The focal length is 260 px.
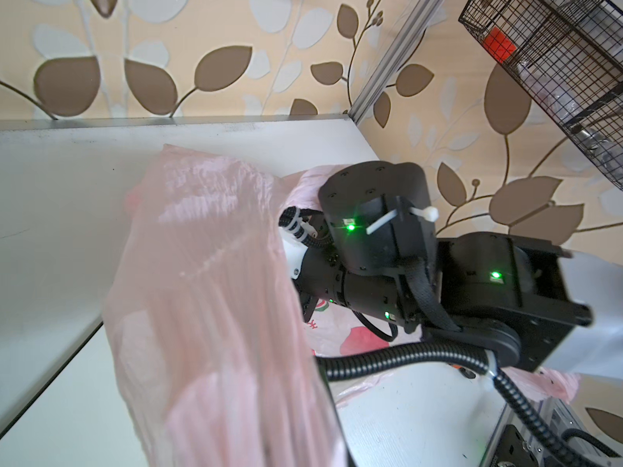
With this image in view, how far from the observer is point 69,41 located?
32.3 cm

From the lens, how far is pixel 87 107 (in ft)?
1.287

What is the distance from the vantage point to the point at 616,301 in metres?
0.148

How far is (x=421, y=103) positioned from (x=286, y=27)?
38.4 cm

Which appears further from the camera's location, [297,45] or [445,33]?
[445,33]

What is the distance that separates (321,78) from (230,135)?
0.870 ft

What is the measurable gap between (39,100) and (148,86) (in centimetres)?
13.7

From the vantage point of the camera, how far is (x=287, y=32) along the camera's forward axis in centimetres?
47.1

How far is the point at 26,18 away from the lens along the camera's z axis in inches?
11.34

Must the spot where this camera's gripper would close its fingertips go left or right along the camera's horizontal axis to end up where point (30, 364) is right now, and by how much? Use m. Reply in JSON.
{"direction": "left", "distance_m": 0.268}

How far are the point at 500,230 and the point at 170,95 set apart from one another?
73.3 cm

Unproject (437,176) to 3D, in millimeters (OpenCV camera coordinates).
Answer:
(328, -139, 678)

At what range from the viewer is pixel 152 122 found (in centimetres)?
45.1

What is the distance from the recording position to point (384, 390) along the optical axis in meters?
0.401

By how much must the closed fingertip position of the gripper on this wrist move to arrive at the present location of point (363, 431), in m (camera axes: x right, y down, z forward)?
(0.073, 0.204, 0.263)

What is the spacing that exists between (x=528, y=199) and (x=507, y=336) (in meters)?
0.546

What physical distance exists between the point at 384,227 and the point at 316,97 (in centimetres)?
58.8

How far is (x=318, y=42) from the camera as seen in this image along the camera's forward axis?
52.3 cm

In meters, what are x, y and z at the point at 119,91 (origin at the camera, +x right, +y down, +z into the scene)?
(-0.297, -0.205, 0.397)

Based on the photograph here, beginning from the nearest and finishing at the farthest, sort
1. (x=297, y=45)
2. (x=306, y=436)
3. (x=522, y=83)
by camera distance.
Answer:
(x=306, y=436), (x=522, y=83), (x=297, y=45)

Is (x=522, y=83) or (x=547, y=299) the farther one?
(x=522, y=83)

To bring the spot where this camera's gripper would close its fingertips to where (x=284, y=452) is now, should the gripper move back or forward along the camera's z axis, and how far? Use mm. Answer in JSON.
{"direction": "back", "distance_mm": 35}

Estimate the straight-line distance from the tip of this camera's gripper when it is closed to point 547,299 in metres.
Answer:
0.149

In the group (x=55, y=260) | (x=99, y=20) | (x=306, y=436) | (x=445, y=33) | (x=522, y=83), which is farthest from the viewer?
(x=445, y=33)

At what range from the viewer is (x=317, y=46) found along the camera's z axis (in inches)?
20.82

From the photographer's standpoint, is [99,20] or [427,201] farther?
[99,20]

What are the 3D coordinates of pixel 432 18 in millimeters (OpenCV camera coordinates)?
(277, -459, 594)
